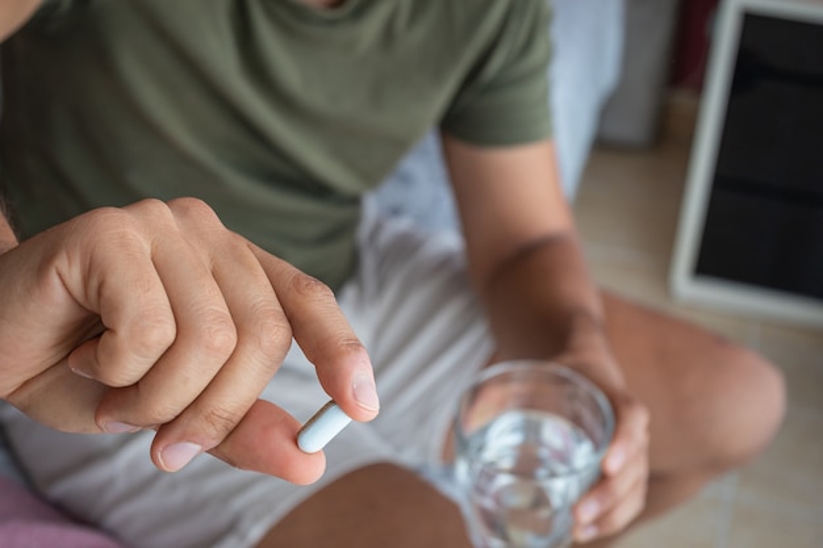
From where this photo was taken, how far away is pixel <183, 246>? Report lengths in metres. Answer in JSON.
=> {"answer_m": 0.467}
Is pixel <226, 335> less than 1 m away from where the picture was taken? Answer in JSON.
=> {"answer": true}
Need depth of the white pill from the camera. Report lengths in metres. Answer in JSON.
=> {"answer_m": 0.459}
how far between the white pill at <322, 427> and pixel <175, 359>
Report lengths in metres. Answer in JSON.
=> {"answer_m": 0.046}
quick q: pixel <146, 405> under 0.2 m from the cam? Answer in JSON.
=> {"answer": false}
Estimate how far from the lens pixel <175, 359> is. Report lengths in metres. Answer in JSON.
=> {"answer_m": 0.457}
